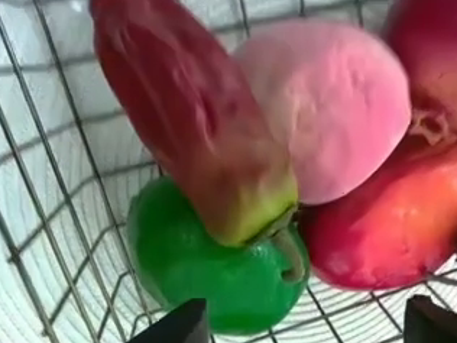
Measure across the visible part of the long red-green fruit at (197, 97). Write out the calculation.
Real size ≈ 4.1 cm
Edge pixels: (138, 132), (242, 72)
Size in the image = √((242 − 138)² + (132 − 72)²) = 120 px
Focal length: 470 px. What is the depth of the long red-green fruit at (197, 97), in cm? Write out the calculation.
Depth = focal length × real size ÷ size in the image = 470 × 4.1 ÷ 120 = 16.1 cm
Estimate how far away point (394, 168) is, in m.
0.210
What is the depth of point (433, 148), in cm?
21.1
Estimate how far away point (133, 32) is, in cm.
14.8
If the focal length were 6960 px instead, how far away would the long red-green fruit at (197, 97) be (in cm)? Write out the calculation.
Depth = focal length × real size ÷ size in the image = 6960 × 4.1 ÷ 120 = 237.8 cm
